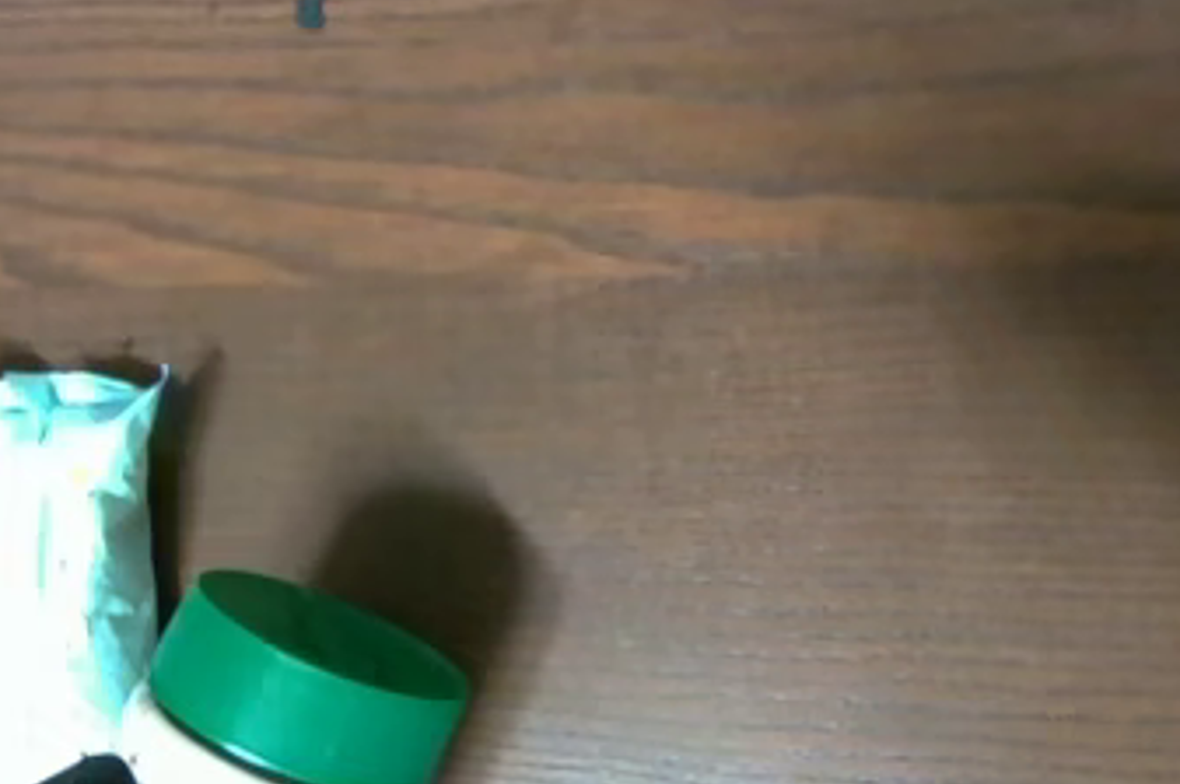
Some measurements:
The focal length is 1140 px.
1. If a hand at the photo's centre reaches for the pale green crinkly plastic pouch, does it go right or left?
left
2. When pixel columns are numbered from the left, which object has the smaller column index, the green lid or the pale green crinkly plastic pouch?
the pale green crinkly plastic pouch
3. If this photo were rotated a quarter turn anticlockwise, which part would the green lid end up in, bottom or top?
bottom
